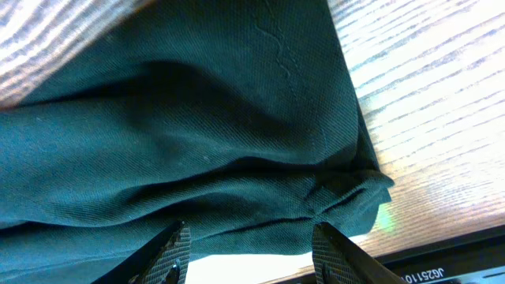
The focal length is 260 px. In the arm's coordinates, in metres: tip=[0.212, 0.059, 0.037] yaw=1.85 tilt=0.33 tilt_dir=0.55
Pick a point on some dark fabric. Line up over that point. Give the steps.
Dark fabric: at (193, 125)
Spot straight below the gripper: (245, 184)
Error right in the picture ≈ -0.017 m
Error up in the picture ≈ 0.031 m
Picture right, in the arm's axes = (cos(yaw), sin(yaw)) = (cos(1.85), sin(1.85)) = (-0.276, 0.961)
Picture up, in the arm's axes = (-sin(yaw), cos(yaw)) = (-0.961, -0.276)
Move = error right · picture right + error up · picture up = -0.017 · (-0.276, 0.961) + 0.031 · (-0.961, -0.276) = (-0.025, -0.025) m
Target = tip + move = (0.212, 0.059) + (-0.025, -0.025) = (0.187, 0.034) m
Distance to move = √((-0.025)² + (-0.025)²) = 0.035 m
Lined up before moving (within 0.02 m)? 0.035 ≥ 0.02, so no
